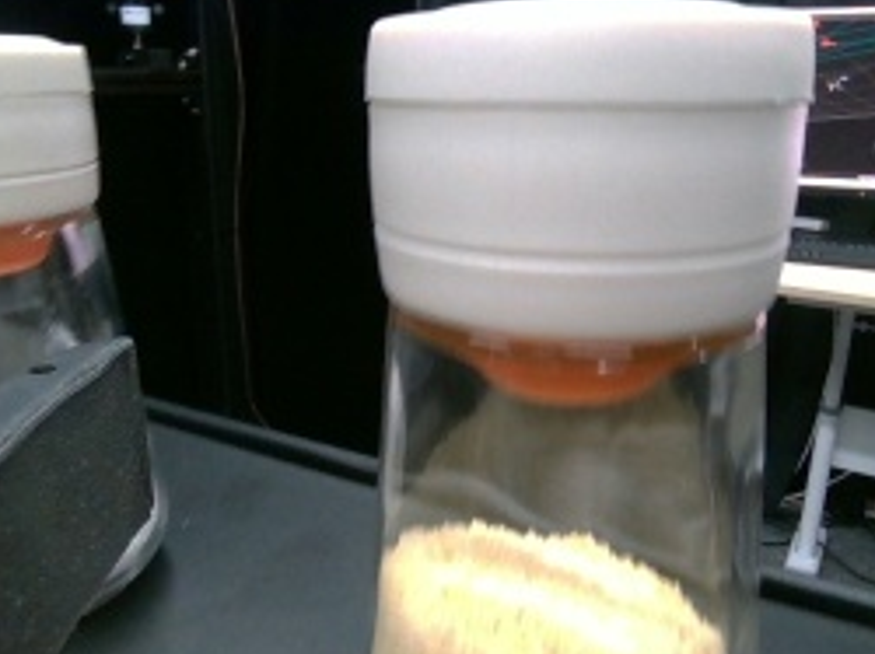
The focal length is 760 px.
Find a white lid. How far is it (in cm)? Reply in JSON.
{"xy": [586, 120], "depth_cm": 7.2}
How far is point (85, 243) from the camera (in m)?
0.160
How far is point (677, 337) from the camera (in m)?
0.081
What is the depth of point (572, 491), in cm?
8.6
